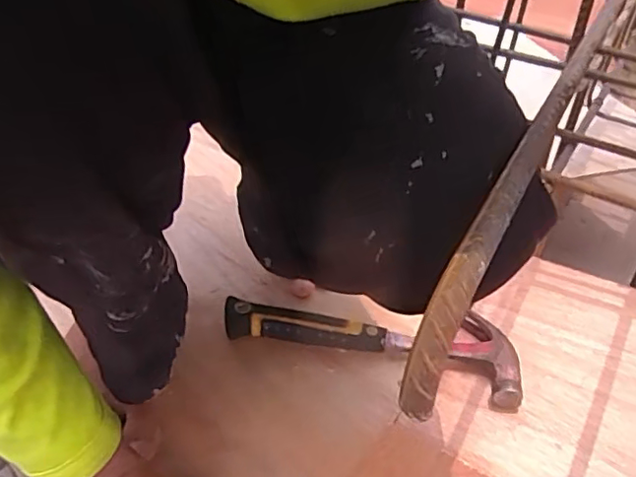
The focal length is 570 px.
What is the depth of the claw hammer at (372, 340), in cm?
54.8
